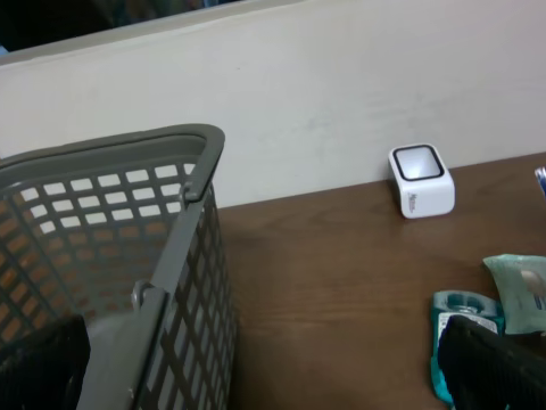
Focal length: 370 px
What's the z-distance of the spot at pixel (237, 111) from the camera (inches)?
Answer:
26.7 in, roughly.
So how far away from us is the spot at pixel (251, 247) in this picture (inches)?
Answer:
The depth is 25.5 in.
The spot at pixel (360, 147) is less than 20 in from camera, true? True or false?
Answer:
false
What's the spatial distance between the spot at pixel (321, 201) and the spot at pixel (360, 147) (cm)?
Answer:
12.8 cm or so.
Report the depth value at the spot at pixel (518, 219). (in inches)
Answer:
Looks like 23.3 in.
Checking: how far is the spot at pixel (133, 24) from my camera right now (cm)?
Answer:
63.6 cm or so.
